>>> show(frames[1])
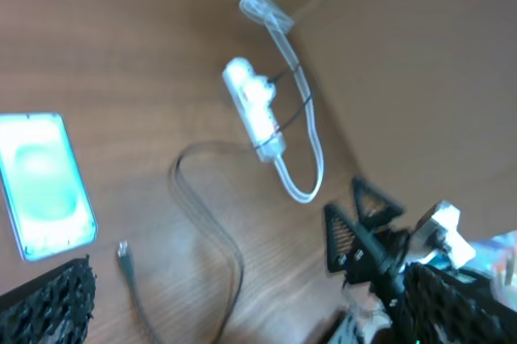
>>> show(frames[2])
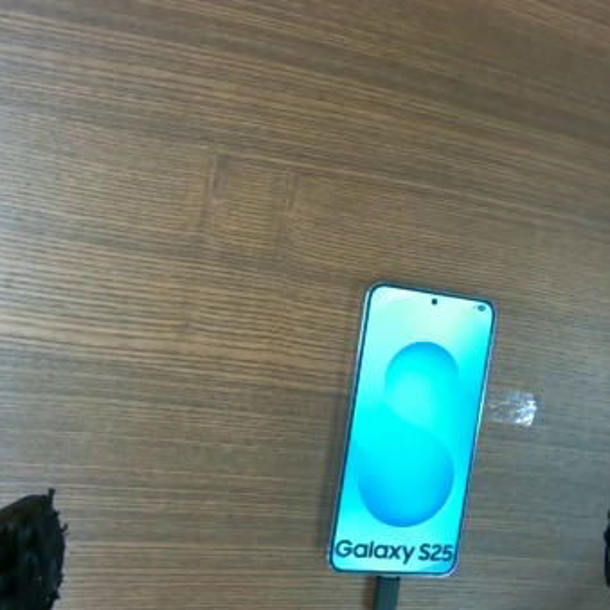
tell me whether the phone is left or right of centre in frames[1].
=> Left.
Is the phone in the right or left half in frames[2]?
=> Right.
